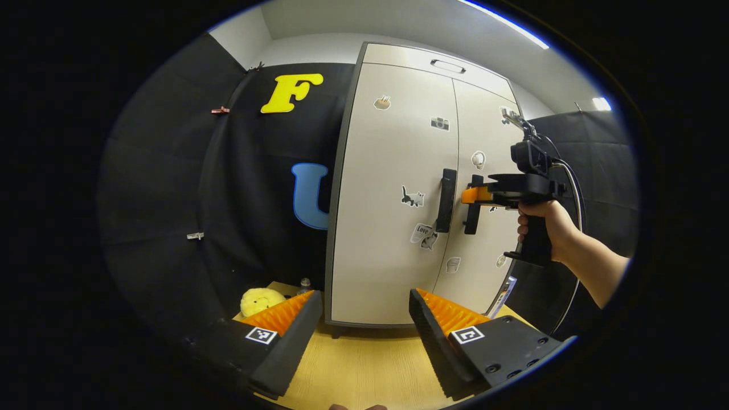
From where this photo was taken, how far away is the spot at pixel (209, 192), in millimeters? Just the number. 685
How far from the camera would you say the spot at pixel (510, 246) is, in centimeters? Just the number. 37.8
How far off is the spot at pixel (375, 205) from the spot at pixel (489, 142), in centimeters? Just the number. 35.1
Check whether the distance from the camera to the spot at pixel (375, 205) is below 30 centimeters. No.
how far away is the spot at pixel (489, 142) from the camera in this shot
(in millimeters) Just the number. 356
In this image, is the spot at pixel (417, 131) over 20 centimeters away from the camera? Yes.
